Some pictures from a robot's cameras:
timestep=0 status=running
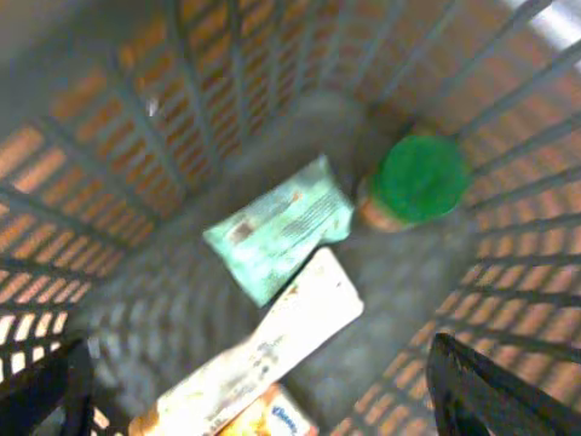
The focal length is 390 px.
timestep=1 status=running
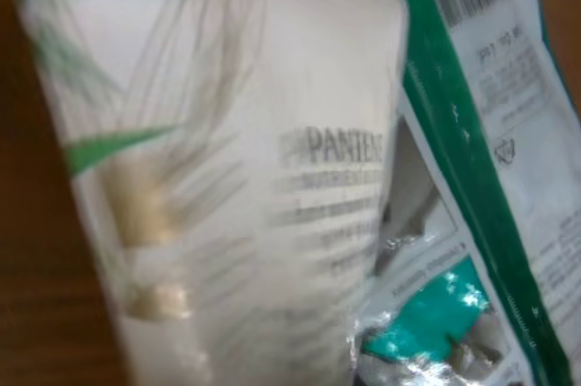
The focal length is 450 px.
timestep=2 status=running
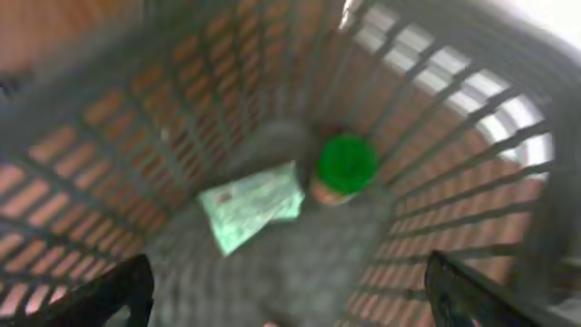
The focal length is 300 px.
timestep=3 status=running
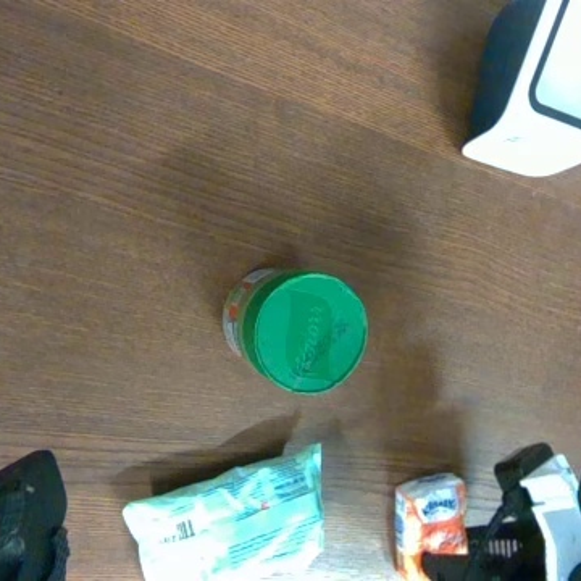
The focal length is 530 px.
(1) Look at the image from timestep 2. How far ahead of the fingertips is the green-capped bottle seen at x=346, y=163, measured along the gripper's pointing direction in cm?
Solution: The green-capped bottle seen at x=346, y=163: 25.0cm.
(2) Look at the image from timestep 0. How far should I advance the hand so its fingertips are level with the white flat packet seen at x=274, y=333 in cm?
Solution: Roughly 17.9cm ahead of the tips.
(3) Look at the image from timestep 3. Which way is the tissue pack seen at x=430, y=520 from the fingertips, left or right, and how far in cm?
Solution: About 7.6cm right.
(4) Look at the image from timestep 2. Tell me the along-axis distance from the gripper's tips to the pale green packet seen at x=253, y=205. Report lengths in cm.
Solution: 23.1cm in the pointing direction.
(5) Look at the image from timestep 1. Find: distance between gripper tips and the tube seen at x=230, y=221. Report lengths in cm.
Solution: The gap is 3.6cm.
